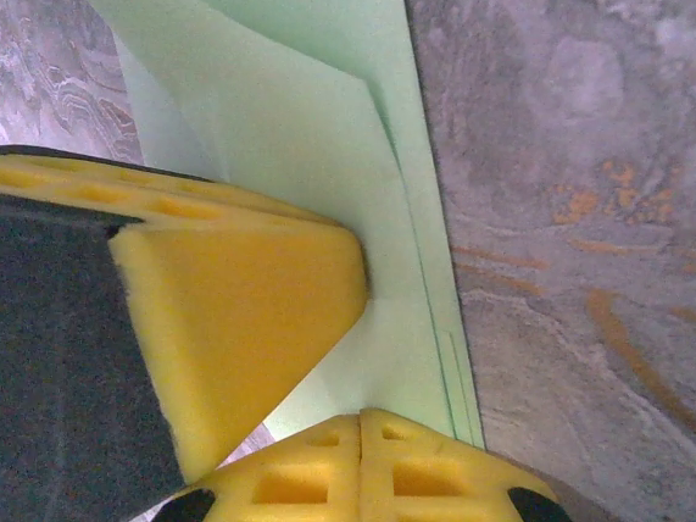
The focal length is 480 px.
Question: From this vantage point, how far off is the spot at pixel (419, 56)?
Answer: Depth: 6.6 centimetres.

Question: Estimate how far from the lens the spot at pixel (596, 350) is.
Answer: I'd say 5.9 centimetres.

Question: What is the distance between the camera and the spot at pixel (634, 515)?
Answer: 6.1 centimetres.

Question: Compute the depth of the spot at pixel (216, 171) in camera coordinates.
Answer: The camera is 10.9 centimetres from the spot at pixel (216, 171).

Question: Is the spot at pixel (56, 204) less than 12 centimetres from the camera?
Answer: Yes

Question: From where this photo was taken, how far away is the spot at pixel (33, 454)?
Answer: Somewhere near 5.8 centimetres.

